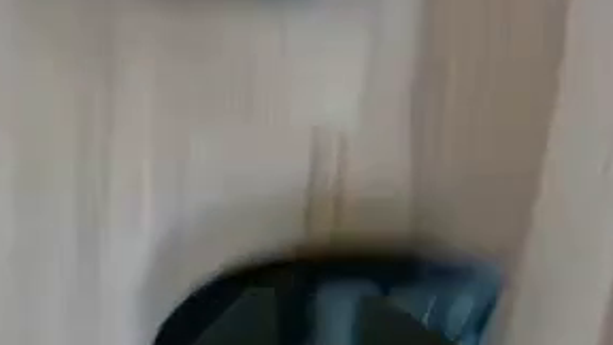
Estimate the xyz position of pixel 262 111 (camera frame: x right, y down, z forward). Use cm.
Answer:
(-1.2, -1.6, 17.9)

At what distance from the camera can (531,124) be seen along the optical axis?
0.195 meters

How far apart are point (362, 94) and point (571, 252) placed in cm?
8.1

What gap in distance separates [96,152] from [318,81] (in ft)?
0.195

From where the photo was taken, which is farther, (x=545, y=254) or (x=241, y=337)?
(x=545, y=254)

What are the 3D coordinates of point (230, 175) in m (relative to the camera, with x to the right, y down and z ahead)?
(-0.020, 0.001, 0.182)

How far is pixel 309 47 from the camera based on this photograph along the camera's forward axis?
0.178m

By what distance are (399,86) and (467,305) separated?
65 millimetres

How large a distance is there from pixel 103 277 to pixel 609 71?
0.149m

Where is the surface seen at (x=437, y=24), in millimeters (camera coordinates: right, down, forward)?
(33, -38, 183)

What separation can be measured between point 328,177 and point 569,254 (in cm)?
7.8

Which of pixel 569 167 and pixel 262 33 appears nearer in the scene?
pixel 262 33

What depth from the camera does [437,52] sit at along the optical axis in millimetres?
184

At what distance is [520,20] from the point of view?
18.7 cm

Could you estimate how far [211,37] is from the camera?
172 millimetres

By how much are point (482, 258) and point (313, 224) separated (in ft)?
0.169

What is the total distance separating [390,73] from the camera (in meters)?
0.183

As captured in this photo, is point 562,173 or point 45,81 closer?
point 45,81

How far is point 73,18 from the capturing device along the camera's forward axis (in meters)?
0.165

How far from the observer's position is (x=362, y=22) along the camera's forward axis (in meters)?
0.179

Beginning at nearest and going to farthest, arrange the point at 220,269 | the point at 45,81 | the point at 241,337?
the point at 241,337
the point at 45,81
the point at 220,269

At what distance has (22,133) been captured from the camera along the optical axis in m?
0.169

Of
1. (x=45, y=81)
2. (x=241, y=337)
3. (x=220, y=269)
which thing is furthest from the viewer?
(x=220, y=269)
